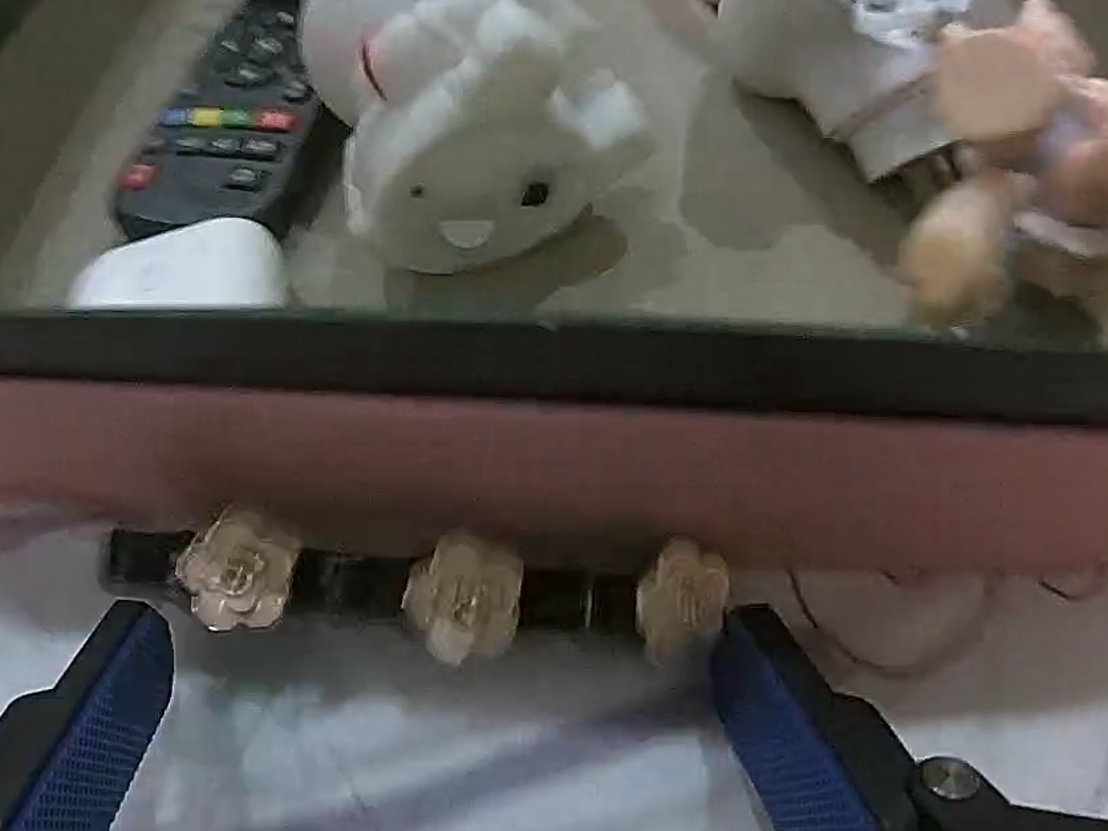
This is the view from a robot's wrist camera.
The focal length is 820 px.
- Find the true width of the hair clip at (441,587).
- 1.5cm
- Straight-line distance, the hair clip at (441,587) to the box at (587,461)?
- 2.9cm
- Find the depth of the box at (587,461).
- 9.3cm
